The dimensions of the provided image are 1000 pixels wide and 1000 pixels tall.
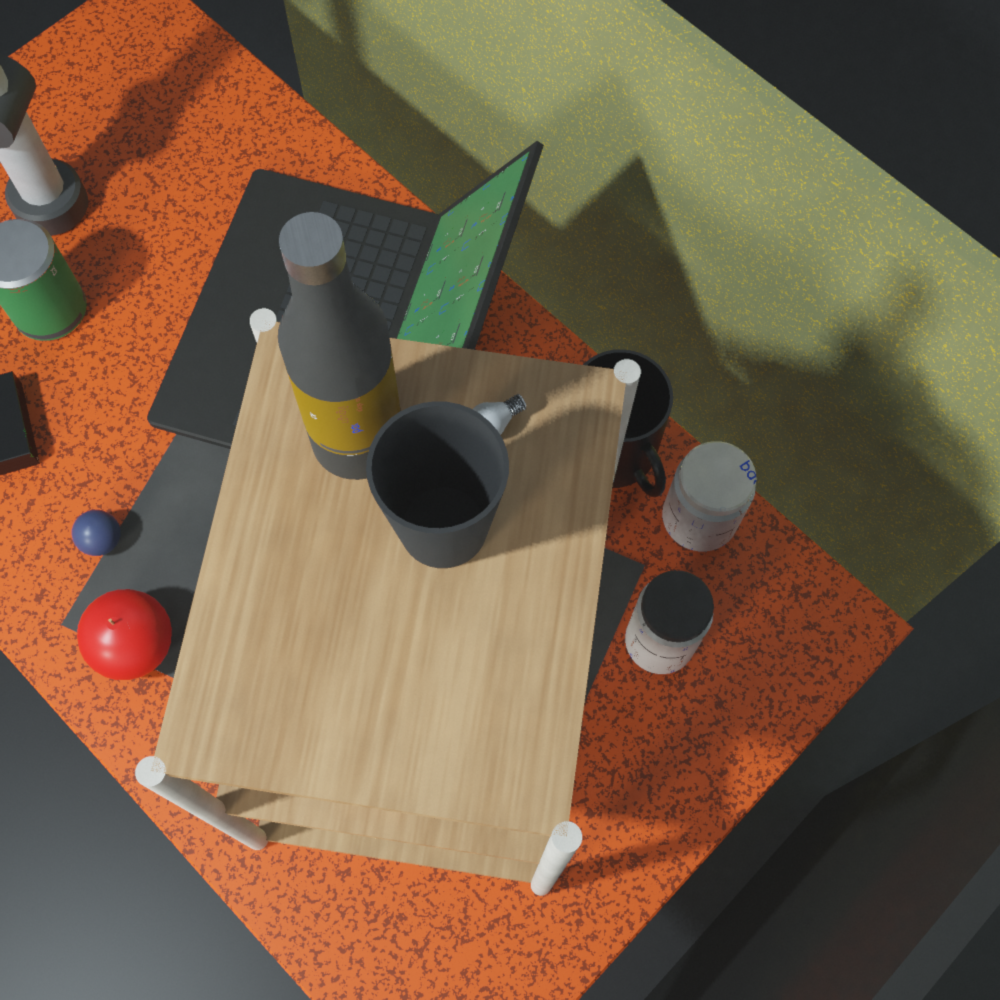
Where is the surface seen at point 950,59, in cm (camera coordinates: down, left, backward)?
(-76.7, -78.5, -220.4)

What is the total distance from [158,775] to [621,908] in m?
0.484

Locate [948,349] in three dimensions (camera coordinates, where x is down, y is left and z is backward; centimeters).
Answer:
(-13.5, -40.3, -113.6)

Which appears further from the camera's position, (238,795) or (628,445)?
(628,445)

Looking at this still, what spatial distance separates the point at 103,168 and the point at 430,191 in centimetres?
53.5

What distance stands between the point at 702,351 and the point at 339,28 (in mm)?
624

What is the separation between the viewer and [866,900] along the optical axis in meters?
0.937

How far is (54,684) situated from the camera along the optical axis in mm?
1131

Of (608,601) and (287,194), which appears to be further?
(287,194)

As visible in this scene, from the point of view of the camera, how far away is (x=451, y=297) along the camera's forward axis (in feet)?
3.774

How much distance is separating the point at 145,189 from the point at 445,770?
0.826 meters

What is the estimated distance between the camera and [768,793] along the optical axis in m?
1.750

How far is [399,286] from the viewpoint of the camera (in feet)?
4.149

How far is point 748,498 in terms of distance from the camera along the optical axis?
1.089m

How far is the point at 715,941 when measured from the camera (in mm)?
1500

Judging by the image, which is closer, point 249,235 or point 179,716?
point 179,716

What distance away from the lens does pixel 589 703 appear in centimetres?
113.0

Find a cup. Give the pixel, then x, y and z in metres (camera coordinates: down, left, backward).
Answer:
(438, 480), at (-0.012, 0.038, -0.790)

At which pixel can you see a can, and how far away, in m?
(37, 282), 1.163 m
